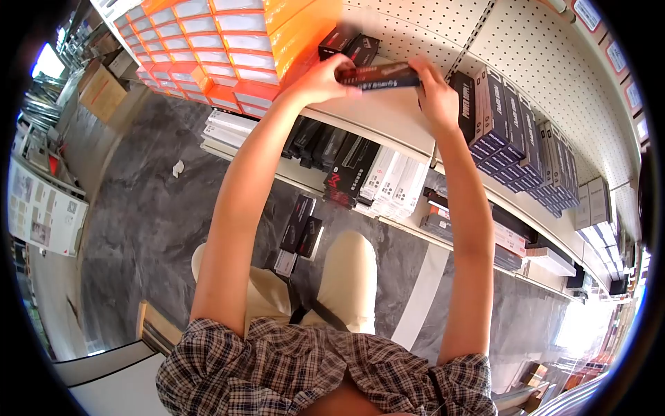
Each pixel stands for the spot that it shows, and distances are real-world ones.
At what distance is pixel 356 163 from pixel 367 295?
0.41 m

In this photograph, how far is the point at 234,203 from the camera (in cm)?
27.5

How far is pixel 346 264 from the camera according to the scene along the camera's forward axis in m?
0.58

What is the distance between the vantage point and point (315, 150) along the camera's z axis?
752 millimetres

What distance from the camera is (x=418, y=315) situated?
83.8 cm

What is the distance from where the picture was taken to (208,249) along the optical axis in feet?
0.79

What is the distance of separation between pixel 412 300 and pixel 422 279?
110 mm

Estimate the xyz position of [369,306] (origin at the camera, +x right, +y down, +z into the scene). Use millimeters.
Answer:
(114, 319, 579)

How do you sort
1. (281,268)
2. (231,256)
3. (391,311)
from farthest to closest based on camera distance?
(391,311) > (281,268) > (231,256)

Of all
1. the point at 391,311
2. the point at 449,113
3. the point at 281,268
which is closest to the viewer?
the point at 449,113

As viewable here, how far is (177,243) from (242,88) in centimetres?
92.2

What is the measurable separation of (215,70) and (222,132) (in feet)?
1.77

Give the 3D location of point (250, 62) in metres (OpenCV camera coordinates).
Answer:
(-0.139, -0.236, 0.288)

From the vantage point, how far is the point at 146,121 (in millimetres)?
1120

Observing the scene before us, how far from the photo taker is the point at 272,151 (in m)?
0.31

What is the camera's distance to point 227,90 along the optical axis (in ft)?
1.29

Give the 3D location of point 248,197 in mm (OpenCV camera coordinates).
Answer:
(-120, -4, 289)

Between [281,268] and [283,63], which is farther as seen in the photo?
[281,268]

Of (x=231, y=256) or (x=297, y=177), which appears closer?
(x=231, y=256)

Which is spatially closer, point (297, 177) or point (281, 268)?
point (281, 268)

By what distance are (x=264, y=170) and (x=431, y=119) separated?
27.9cm

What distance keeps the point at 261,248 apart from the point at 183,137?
2.894 feet

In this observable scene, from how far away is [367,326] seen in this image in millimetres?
552
